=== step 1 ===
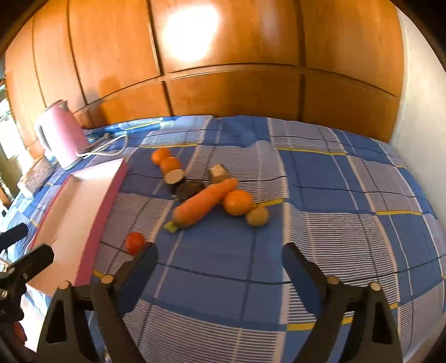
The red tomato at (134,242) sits 18.6 cm from the camera.
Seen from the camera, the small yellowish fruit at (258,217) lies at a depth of 20.3 cm.
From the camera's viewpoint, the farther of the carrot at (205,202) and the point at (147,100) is the point at (147,100).
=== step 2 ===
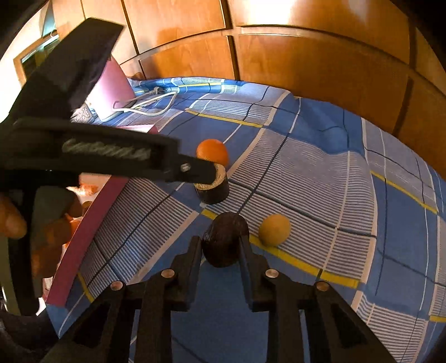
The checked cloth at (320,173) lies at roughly 17.6 cm from the camera.
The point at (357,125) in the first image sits 37.6 cm from the camera.
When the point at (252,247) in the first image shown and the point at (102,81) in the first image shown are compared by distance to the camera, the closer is the point at (252,247) in the first image shown.
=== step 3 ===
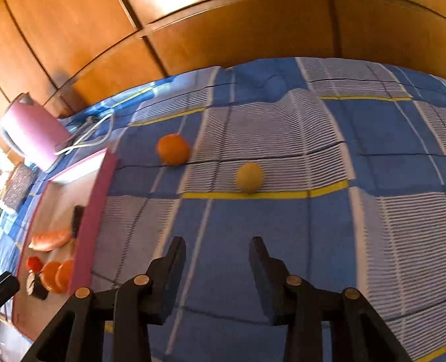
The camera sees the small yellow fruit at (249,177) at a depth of 18.1 cm.
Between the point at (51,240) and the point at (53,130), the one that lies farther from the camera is the point at (53,130).
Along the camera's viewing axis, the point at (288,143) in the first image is 35.1 cm out.
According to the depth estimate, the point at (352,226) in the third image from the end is 19.0 cm from the camera.
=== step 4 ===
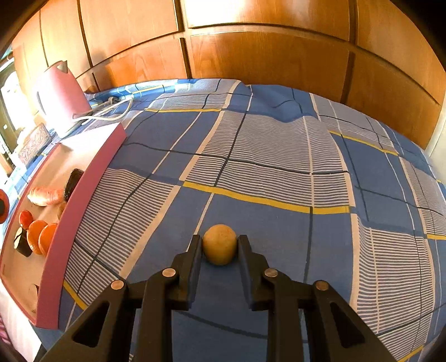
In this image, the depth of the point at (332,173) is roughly 15.3 cm.
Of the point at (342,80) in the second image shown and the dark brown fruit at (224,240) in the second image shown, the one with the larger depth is the point at (342,80) in the second image shown.
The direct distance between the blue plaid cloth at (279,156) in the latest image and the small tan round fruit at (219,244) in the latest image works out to 12.8 cm.
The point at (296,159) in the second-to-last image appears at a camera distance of 19.6 cm.
